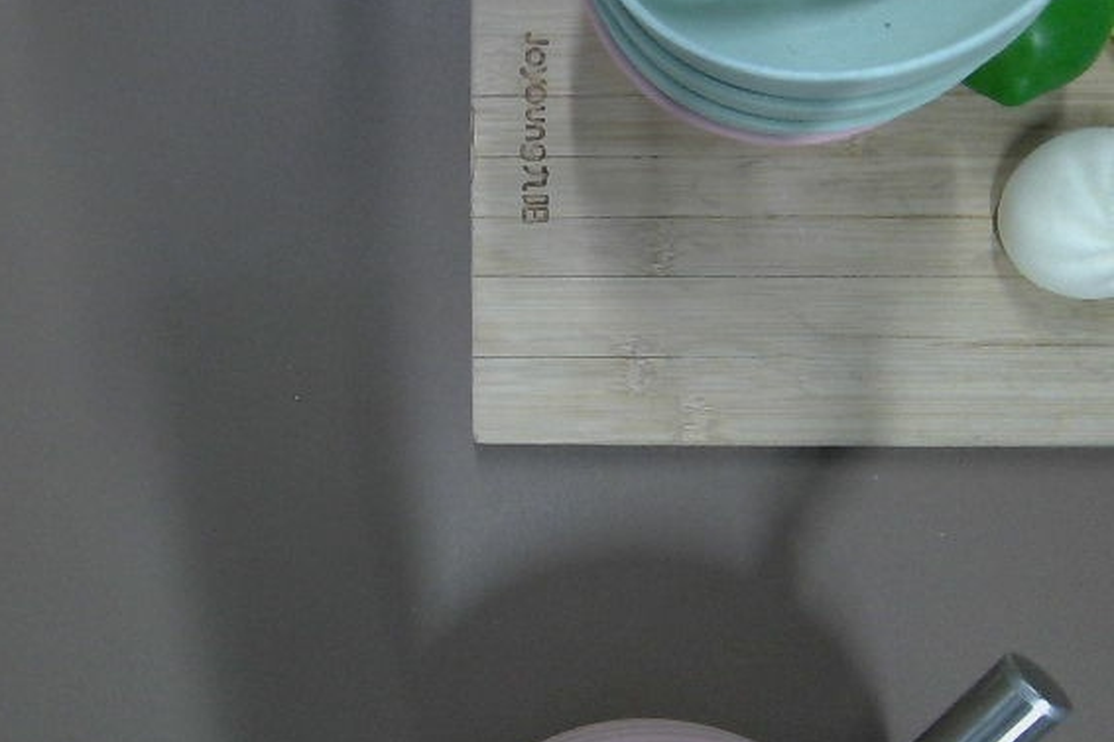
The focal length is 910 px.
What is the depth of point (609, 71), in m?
0.340
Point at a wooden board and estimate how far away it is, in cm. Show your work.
Position in the image: (709, 290)
Edges: (473, 186), (1000, 186)
Apparent span = 1000 − 473 = 527 px
Actual span ≈ 19.6 cm
Depth = focal length × actual span ÷ apparent span = 910 × 19.6 ÷ 527 = 33.8 cm
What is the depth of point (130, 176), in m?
0.360
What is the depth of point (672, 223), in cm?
34.2
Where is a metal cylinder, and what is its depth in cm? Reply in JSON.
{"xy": [1016, 703], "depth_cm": 22.9}
